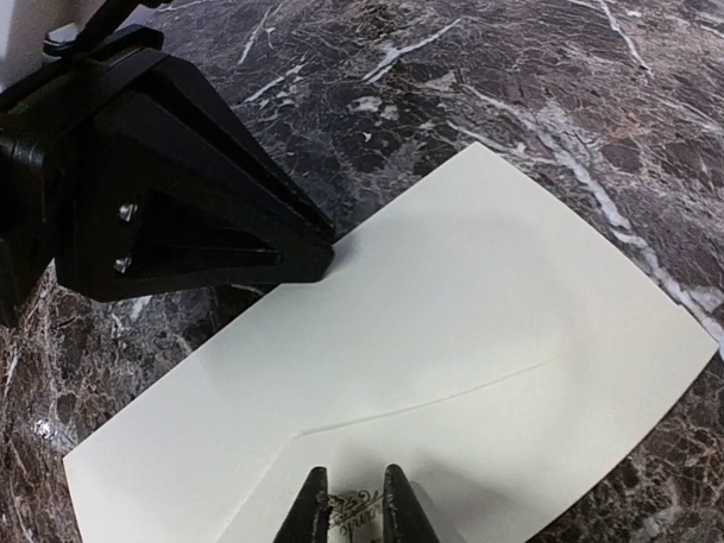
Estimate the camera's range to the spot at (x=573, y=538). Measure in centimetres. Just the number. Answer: 7.7
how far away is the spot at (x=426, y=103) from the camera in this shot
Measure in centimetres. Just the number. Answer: 16.4
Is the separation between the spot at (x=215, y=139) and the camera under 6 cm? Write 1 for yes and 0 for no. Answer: 0
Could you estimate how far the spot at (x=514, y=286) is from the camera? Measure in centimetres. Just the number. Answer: 11.4
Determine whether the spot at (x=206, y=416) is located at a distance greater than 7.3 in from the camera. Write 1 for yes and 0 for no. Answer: 0
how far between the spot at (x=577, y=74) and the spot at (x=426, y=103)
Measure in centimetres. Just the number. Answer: 7.0
